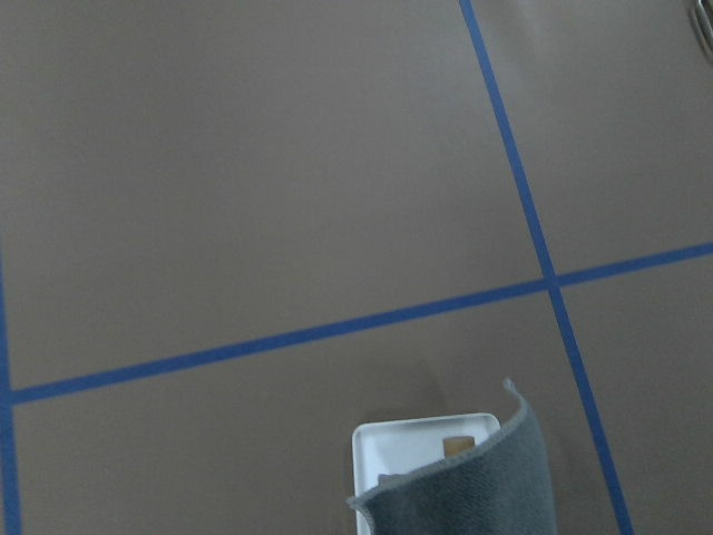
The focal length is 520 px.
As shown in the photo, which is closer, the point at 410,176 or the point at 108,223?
the point at 108,223

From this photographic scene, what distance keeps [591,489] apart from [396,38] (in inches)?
14.52

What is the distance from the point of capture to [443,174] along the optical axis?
0.396 metres

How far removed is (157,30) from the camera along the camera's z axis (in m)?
0.389

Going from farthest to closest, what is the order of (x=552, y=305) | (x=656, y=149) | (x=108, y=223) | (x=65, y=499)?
(x=656, y=149), (x=552, y=305), (x=108, y=223), (x=65, y=499)

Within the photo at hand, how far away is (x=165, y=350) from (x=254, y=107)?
7.35 inches

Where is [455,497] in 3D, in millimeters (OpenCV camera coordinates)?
(53, 123, 280)

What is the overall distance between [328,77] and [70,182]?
0.201 m

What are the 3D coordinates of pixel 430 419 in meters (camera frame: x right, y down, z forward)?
(0.050, 0.101, 0.353)

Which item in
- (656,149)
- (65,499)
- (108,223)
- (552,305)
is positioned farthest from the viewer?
(656,149)

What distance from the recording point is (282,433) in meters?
0.343

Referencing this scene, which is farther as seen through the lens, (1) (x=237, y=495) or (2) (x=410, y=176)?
(2) (x=410, y=176)

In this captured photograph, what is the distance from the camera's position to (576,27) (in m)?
0.441

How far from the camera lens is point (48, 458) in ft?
1.054

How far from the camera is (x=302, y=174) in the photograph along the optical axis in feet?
1.249

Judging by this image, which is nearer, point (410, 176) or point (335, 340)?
point (335, 340)

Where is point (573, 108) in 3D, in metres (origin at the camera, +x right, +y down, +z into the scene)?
(0.177, -0.133, 0.424)

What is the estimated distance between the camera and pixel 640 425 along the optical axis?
1.239ft

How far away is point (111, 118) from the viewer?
0.370 m

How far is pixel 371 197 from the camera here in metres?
0.384

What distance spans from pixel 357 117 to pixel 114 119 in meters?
0.176

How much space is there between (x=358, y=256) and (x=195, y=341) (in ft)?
0.413

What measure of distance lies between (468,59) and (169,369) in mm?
328
